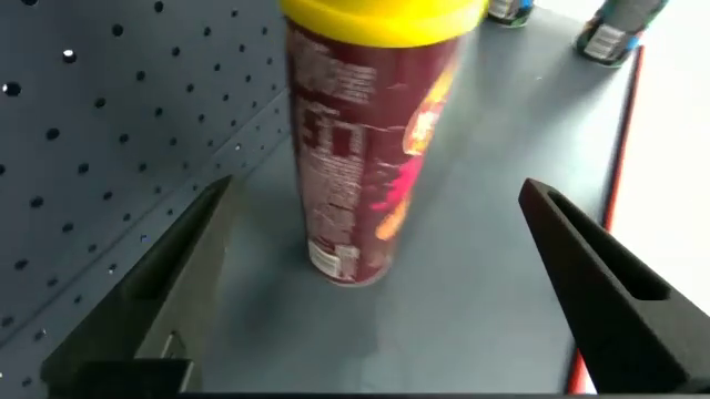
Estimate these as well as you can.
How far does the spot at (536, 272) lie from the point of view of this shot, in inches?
Its depth is about 11.1 in.
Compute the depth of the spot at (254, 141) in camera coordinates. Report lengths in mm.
Approximately 309 mm.
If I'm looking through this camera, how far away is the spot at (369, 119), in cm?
That's 13.4 cm.
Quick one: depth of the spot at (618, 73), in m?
About 0.436 m.
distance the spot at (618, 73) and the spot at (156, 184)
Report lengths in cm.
roughly 51.1 cm
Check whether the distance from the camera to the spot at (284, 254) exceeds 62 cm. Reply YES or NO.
NO
